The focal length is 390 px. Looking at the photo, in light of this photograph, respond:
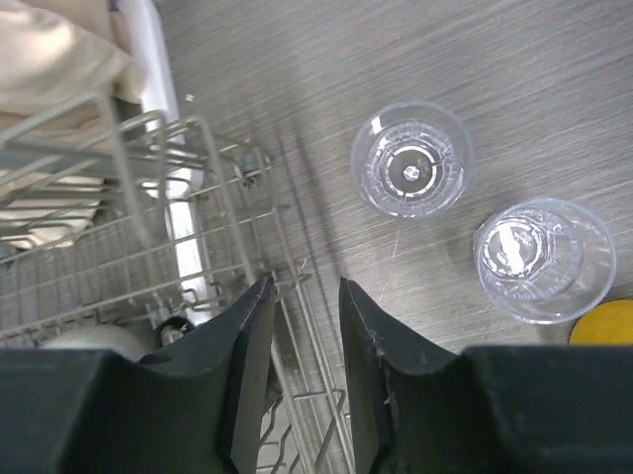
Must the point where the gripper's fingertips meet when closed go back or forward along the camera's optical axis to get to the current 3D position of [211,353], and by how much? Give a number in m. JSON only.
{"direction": "back", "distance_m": 0.071}

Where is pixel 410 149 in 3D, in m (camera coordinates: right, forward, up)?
(0.089, 0.347, 0.082)

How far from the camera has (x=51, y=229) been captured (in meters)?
0.402

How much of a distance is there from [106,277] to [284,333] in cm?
22.1

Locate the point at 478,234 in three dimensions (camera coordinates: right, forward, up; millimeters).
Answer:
(149, 345, 6)

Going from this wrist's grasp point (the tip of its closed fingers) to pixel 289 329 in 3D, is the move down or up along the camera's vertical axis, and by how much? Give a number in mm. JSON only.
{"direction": "down", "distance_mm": 72}

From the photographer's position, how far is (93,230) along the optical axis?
402 millimetres

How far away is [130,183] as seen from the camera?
0.145m

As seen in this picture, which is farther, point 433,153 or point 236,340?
point 433,153

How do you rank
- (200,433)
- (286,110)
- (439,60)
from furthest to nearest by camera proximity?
(286,110) > (439,60) > (200,433)

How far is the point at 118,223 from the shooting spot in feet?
1.428

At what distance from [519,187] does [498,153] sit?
34 millimetres

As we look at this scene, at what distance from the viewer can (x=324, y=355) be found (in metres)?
0.388

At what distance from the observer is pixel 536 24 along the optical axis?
12.52 inches

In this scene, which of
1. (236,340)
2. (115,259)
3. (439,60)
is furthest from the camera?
(115,259)

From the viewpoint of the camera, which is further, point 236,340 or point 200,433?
point 236,340

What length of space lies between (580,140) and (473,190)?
0.091m

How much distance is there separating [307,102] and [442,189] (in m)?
0.151

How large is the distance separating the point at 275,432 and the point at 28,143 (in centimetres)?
33.1

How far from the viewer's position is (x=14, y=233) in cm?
37.7

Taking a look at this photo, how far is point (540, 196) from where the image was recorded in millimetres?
329

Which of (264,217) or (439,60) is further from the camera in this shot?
(264,217)

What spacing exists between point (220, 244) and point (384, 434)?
0.358 meters

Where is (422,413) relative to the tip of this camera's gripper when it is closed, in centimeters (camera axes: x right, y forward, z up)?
(1.6, -10.3, -0.3)

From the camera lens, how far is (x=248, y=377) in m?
0.085

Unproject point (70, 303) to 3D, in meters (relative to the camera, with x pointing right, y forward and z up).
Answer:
(-0.290, 0.465, -0.075)

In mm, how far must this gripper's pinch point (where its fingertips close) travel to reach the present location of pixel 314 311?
244
